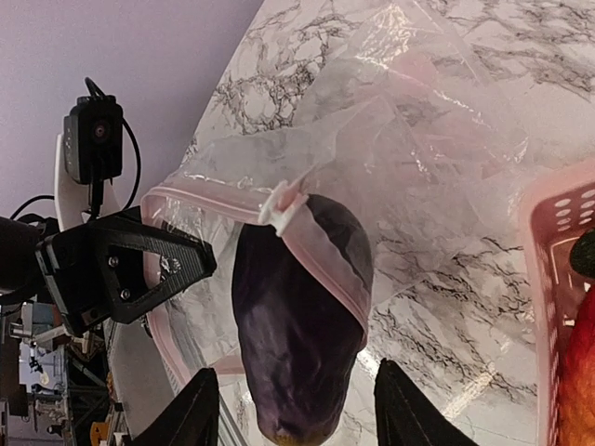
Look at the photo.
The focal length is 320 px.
Q: How far back is the spot at x=269, y=59 relative to the spot at x=412, y=154, as seen by the camera?
A: 10.8 cm B: 22.3 cm
A: B
Q: What's the distance to the spot at x=187, y=244 from the camera position?
A: 15.5 cm B: 31.1 cm C: 7.7 cm
A: A
Q: Hey, which is nearer the camera, the spot at x=415, y=242 or the spot at x=532, y=179?
A: the spot at x=415, y=242 B: the spot at x=532, y=179
A: B
Q: the spot at x=475, y=266 or the spot at x=331, y=399 nearer to camera
A: the spot at x=331, y=399 B: the spot at x=475, y=266
A: A
Q: I need the actual distance from the spot at x=412, y=154 to the spot at x=415, y=242, not the on-screen one.
A: 3.3 cm B: 5.0 cm C: 7.6 cm
A: C
